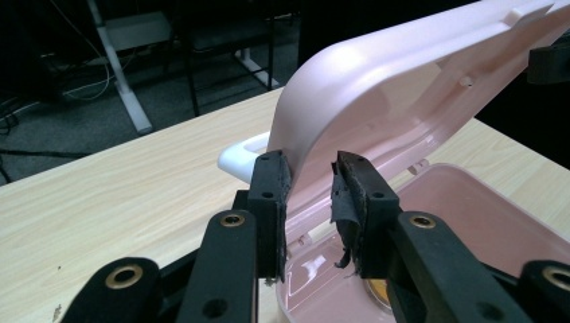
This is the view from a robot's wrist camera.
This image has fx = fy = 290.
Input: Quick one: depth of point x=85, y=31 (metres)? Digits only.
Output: 1.49
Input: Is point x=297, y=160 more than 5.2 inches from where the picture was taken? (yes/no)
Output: No
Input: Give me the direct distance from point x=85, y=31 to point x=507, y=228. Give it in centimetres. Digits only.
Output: 189
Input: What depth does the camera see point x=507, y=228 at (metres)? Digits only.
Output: 0.26
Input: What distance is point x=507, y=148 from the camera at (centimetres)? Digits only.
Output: 49
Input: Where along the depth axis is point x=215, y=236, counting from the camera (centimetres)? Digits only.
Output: 6
